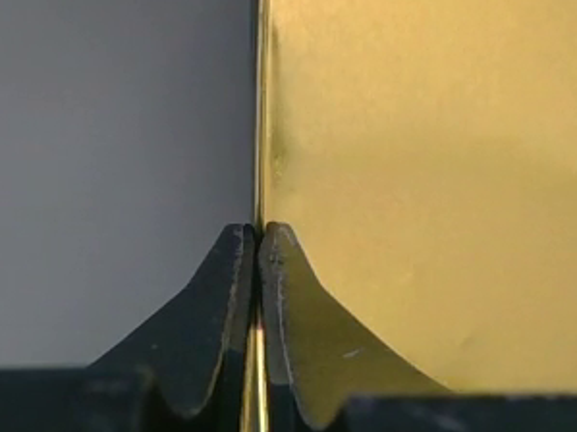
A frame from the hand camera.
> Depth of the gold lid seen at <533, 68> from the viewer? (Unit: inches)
Roughly 7.8 inches from the viewpoint.
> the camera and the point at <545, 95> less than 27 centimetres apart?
Yes
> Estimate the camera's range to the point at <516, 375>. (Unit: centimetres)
It's about 22.3 centimetres away.
